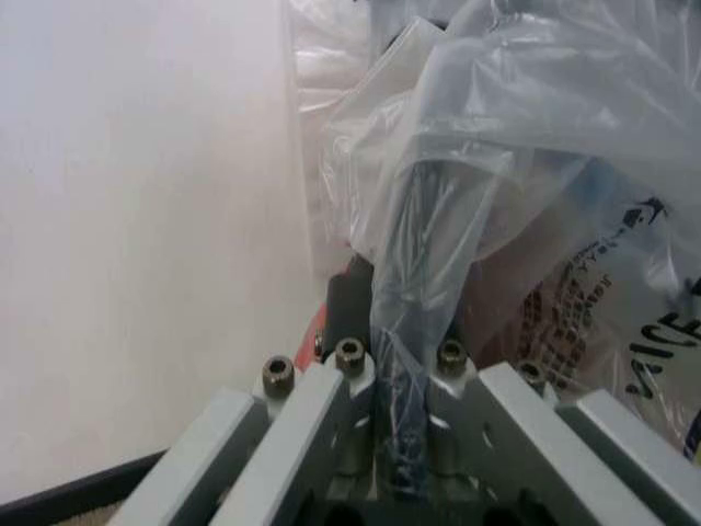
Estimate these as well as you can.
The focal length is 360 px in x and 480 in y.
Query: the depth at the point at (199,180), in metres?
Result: 0.417
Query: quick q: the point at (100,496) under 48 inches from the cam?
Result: yes
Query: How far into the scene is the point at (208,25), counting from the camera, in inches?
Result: 14.4
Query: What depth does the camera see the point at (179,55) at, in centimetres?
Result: 36.8
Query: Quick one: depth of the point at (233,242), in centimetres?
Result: 45.3
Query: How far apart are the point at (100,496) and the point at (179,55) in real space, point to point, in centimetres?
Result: 50.5
